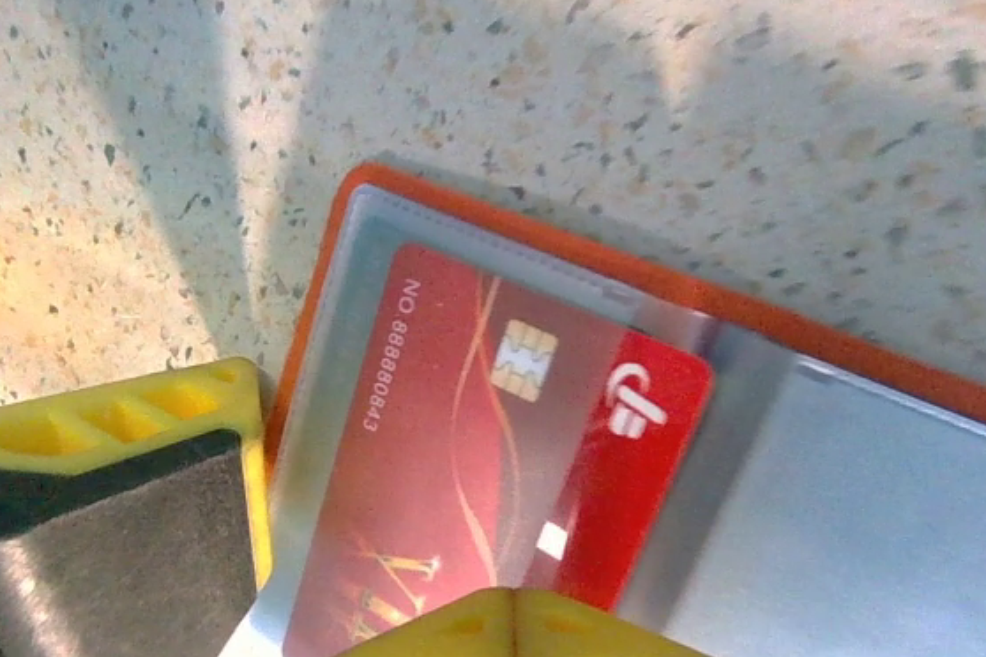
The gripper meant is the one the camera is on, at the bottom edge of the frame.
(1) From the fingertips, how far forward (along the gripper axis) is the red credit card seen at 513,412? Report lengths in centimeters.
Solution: The red credit card seen at 513,412: 2.7 cm.
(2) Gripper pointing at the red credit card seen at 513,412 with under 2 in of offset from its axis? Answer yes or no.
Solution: yes
